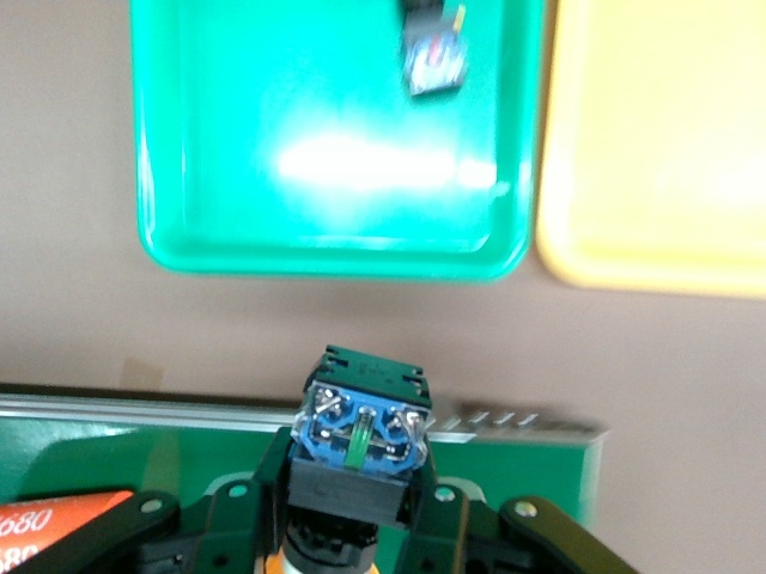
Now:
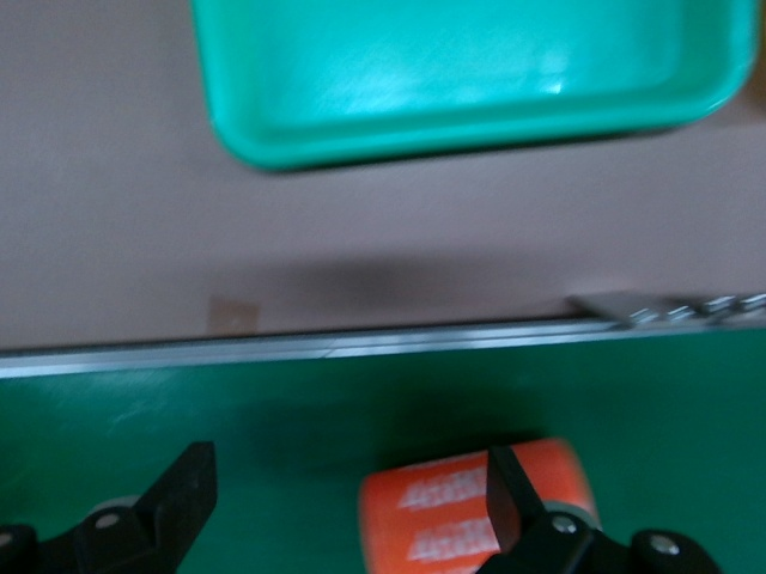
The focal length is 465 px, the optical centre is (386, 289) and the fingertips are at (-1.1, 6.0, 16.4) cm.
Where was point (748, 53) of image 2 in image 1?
[525, 241]
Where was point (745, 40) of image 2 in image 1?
[523, 231]
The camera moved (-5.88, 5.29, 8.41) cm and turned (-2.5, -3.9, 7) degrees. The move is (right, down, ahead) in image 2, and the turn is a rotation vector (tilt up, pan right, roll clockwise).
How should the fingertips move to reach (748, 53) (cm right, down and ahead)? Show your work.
Match in image 1: (525, 241)
Lens distortion: small
Without the rotation = (525, 241) rotated by (2.5, 3.9, -7) degrees = (553, 200)
Disparity in x = 553 - 748 = -195 px
Pixels from centre = 553 - 386 = 167 px
Depth = (focal length · move right - pixels from centre · move ahead) / disparity = (465 · (-5.88) - 167 · 8.41) / (-195) = (-2734.2 - 1404.47) / (-195) = -4138.67 / (-195) = 21.2 cm
Right of the camera ≈ 16.7 cm
Down from the camera ≈ -10.9 cm
Offset = (right, down, depth) - fingertips = (16.7, -10.9, 21.2) - (-1.1, 6.0, 16.4) = (17.8, -16.9, 4.8) cm
Is that point where the fingertips would close? no
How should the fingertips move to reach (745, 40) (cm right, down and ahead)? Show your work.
Match in image 1: (523, 231)
Lens distortion: small
Without the rotation = (523, 231) rotated by (2.5, 3.9, -7) degrees = (550, 190)
Disparity in x = 550 - 745 = -195 px
Pixels from centre = 550 - 386 = 164 px
Depth = (focal length · move right - pixels from centre · move ahead) / disparity = (465 · (-5.88) - 164 · 8.41) / (-195) = (-2734.2 - 1379.24) / (-195) = -4113.44 / (-195) = 21.1 cm
Right of the camera = (x - centre x) · depth / focal length = (745 - 386) · 21.1 / 465 = 16.3 cm
Down from the camera = (y - centre y) · depth / focal length = (40 - 289) · 21.1 / 465 = -11.3 cm
Offset = (right, down, depth) - fingertips = (16.3, -11.3, 21.1) - (-1.1, 6.0, 16.4) = (17.4, -17.3, 4.7) cm
Is that point where the fingertips would close? no
